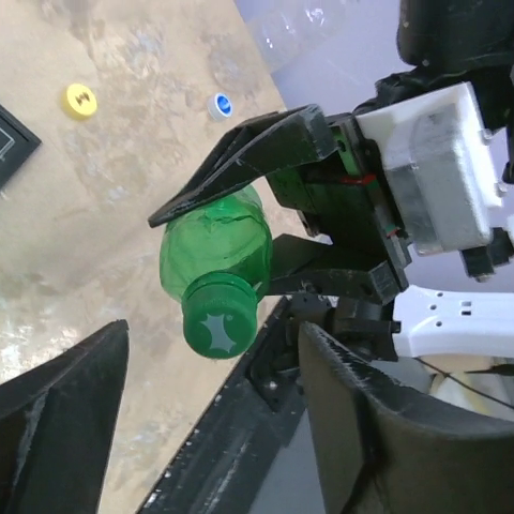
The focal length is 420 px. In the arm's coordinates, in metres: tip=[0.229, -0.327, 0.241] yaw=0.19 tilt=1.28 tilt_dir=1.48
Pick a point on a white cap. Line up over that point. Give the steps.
White cap: pixel (220, 106)
Going straight down, the gripper lands at: (187, 334)
Offset right in the image ≈ 0.187 m
Offset up in the image ≈ 0.326 m
Image right, in the arm's axes = (cos(yaw), sin(yaw)) = (cos(0.19), sin(0.19)) = (0.982, 0.189)
Image up, in the arm's axes = (-sin(yaw), cos(yaw)) = (-0.189, 0.982)
Move = offset right × image right + offset up × image up = 0.187 × (0.982, 0.189) + 0.326 × (-0.189, 0.982) = (0.122, 0.355) m
Goal = tip + move = (0.229, -0.327) + (0.122, 0.355) = (0.351, 0.028) m
Distance to move = √(0.122² + 0.355²) = 0.375 m
Lined up to begin with (within 0.02 m)? 0.375 ≥ 0.02, so no
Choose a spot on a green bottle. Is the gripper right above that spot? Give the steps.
Green bottle: pixel (217, 248)
Going straight down, the gripper lands at: (187, 334)
Offset right in the image ≈ 0.022 m
Offset up in the image ≈ 0.043 m
Image right, in the arm's axes = (cos(yaw), sin(yaw)) = (cos(0.19), sin(0.19)) = (0.982, 0.189)
Image up, in the arm's axes = (-sin(yaw), cos(yaw)) = (-0.189, 0.982)
Move = offset right × image right + offset up × image up = 0.022 × (0.982, 0.189) + 0.043 × (-0.189, 0.982) = (0.013, 0.046) m
Goal = tip + move = (0.229, -0.327) + (0.013, 0.046) = (0.242, -0.281) m
Distance to move = √(0.013² + 0.046²) = 0.048 m
Lined up (within 0.02 m)? 0.048 ≥ 0.02, so no
